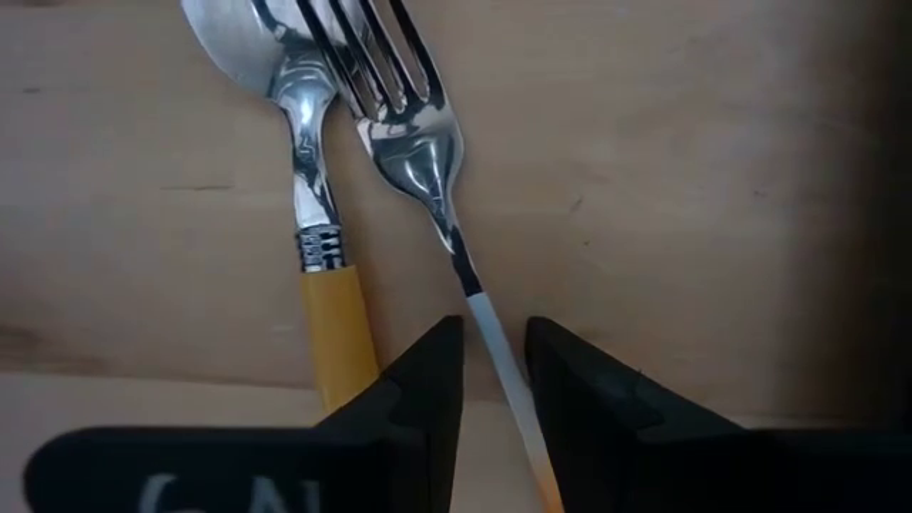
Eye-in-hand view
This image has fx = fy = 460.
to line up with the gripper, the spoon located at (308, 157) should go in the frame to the right.
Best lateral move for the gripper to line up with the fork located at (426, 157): left.
